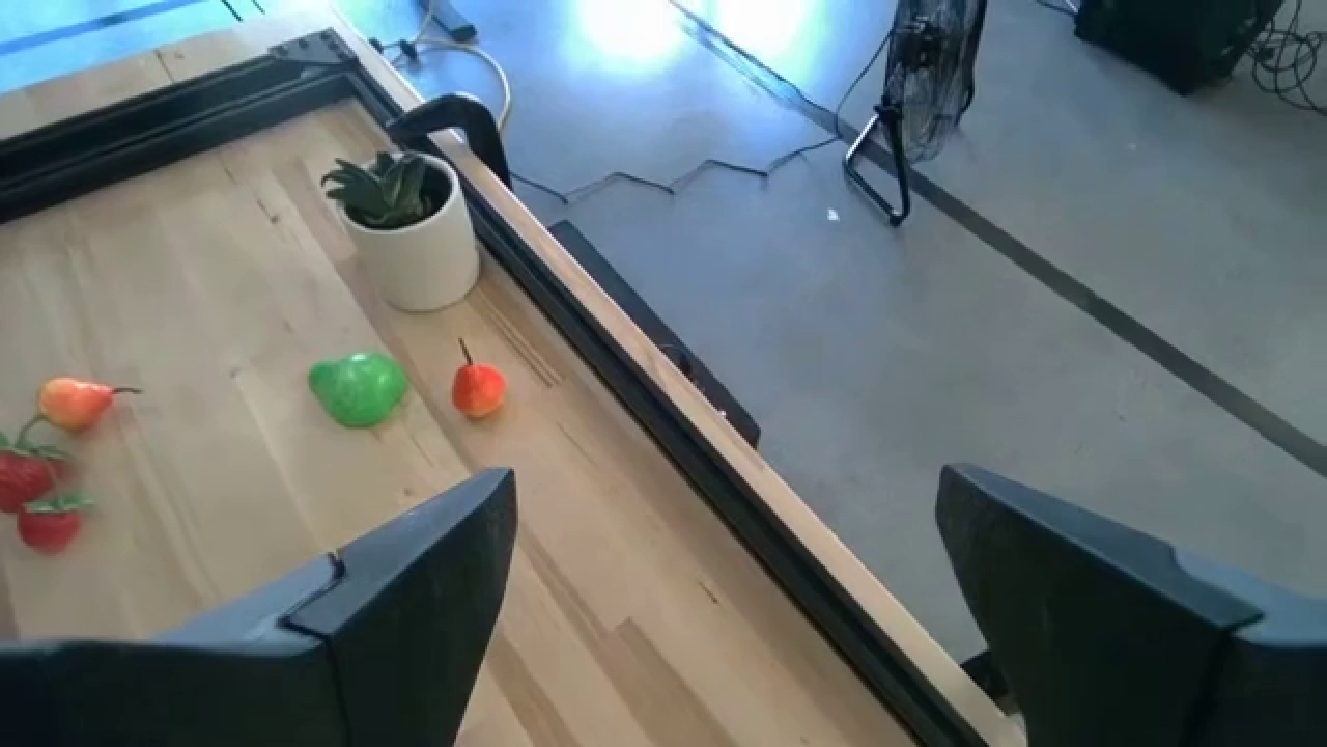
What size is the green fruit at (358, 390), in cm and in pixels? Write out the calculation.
Actual span ≈ 5.6 cm
Opposite edges: (312, 390), (405, 390)
Span in the image = 405 - 312 = 93 px
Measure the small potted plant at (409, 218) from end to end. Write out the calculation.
Actual span ≈ 10.1 cm
Opposite edges: (377, 158), (454, 302)
Span in the image = sqrt((454 - 377)^2 + (302 - 158)^2) = 163 px
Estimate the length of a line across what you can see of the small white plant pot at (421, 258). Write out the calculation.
Actual span ≈ 7.2 cm
Opposite edges: (366, 264), (468, 213)
Span in the image = sqrt((468 - 366)^2 + (264 - 213)^2) = 114 px
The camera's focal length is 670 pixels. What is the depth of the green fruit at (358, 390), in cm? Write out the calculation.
Depth = focal length * actual span / span in the image = 670 * 5.6 / 93 = 40.3 cm
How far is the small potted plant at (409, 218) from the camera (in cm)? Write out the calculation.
Depth = focal length * actual span / span in the image = 670 * 10.1 / 163 = 41.5 cm
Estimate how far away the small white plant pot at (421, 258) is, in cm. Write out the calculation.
Depth = focal length * actual span / span in the image = 670 * 7.2 / 114 = 42.3 cm
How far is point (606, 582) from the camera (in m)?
0.35
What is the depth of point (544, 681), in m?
0.33
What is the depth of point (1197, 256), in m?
1.72
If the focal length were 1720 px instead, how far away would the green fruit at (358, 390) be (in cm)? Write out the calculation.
Depth = focal length * actual span / span in the image = 1720 * 5.6 / 93 = 103.6 cm
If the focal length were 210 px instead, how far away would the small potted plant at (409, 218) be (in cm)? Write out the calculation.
Depth = focal length * actual span / span in the image = 210 * 10.1 / 163 = 13.0 cm
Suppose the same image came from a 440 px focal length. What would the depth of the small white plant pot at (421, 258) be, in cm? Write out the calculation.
Depth = focal length * actual span / span in the image = 440 * 7.2 / 114 = 27.8 cm
